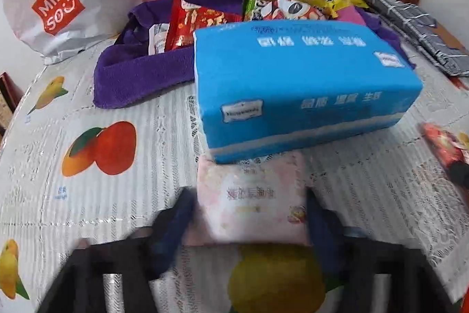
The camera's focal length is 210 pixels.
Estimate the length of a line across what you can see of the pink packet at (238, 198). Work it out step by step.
Physical span ≈ 5.9 cm
Opposite edges: (197, 198), (305, 198)
Span in pixels = 305 - 197 = 108 px
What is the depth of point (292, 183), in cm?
11.1
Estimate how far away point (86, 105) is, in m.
0.174
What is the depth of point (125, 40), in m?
0.197
